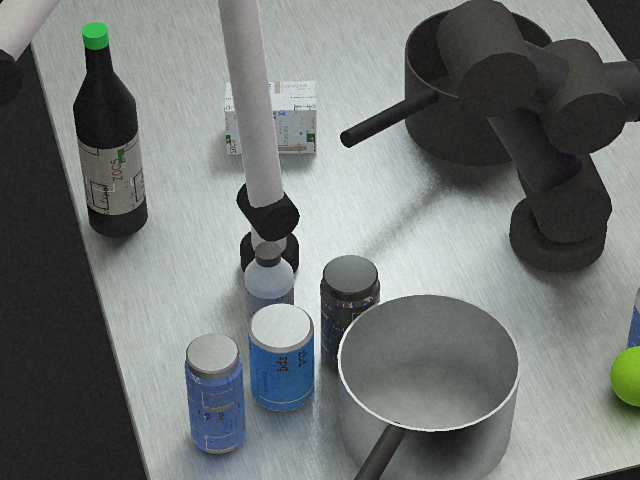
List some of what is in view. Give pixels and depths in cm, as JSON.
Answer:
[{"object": "bottle", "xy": [109, 142], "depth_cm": 199.5}, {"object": "pot", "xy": [427, 387], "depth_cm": 192.4}]

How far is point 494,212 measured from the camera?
2.137 metres

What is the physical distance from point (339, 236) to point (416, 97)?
20.3 centimetres

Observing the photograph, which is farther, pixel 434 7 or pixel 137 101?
pixel 434 7

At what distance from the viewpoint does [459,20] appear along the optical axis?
185.2 cm

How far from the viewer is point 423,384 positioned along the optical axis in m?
1.928

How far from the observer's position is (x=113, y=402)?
9.803 feet

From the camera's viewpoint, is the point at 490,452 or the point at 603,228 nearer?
the point at 490,452

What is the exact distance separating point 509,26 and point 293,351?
0.433 metres

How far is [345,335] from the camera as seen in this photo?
1.834 meters

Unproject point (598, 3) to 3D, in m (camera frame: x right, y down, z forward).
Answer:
(0.642, -0.545, 3.822)

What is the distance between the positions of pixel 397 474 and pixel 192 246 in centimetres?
45.4

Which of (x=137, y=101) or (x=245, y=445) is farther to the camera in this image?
(x=137, y=101)

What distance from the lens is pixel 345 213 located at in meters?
2.137

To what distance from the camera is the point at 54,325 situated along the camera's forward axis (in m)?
3.121

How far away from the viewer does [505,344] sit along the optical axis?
6.070ft

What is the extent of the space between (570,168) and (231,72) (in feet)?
1.423

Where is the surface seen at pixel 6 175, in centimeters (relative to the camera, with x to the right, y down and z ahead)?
(-64.6, -13.3, 341.8)
